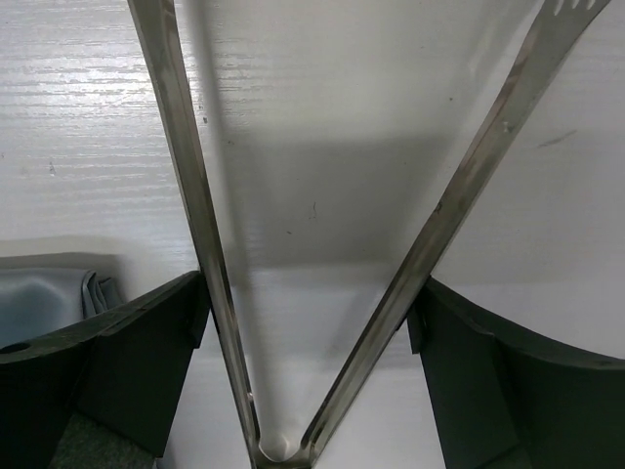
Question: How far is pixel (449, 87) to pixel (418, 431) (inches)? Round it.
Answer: 6

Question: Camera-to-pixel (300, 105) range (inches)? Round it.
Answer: 5

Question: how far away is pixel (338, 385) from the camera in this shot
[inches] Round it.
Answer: 7

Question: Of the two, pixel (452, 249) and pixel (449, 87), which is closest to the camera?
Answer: pixel (449, 87)

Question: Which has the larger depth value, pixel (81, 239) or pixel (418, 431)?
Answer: pixel (418, 431)

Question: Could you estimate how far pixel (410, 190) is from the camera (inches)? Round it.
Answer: 5

